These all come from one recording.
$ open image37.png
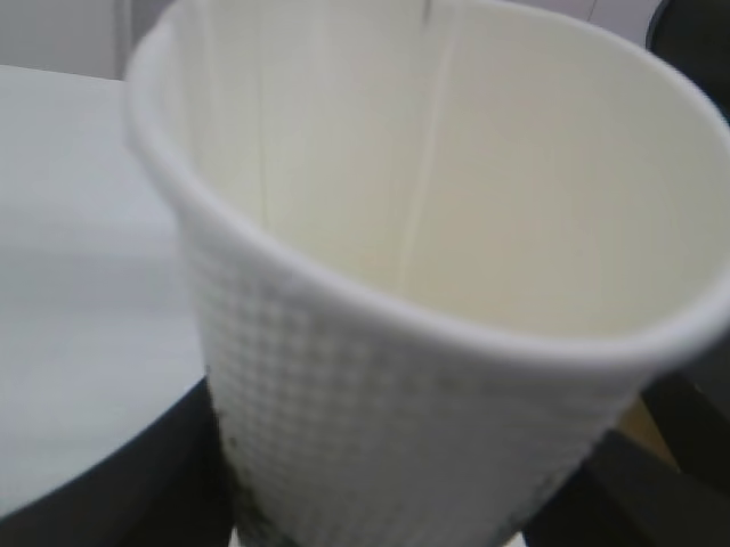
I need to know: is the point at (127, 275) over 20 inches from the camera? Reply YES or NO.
NO

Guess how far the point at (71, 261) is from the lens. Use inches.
about 11.3 inches

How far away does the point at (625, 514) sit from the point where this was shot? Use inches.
about 2.5 inches

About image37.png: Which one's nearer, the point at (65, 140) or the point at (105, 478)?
the point at (105, 478)

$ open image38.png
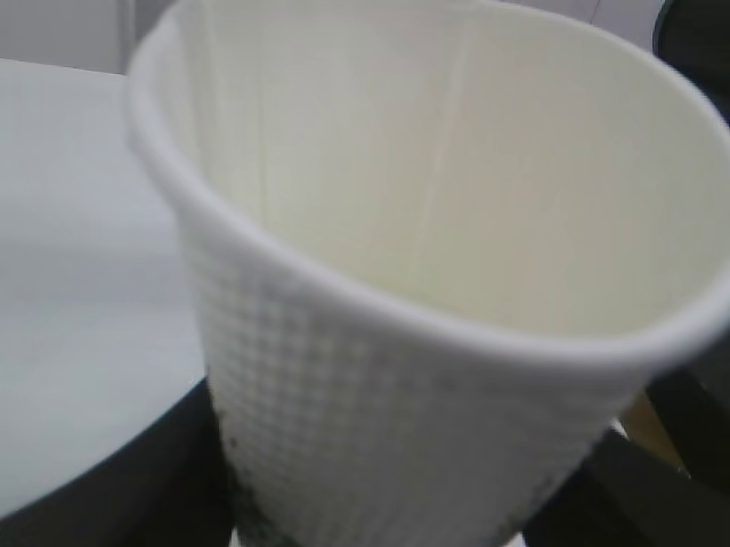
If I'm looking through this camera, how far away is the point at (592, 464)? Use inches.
about 2.7 inches

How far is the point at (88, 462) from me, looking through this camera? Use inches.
about 7.9 inches

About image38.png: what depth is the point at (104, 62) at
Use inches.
about 23.4 inches

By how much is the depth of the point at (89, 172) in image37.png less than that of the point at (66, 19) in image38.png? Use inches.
8.3 inches

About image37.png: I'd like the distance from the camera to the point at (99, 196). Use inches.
about 13.3 inches

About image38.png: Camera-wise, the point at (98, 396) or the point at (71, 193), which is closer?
the point at (98, 396)

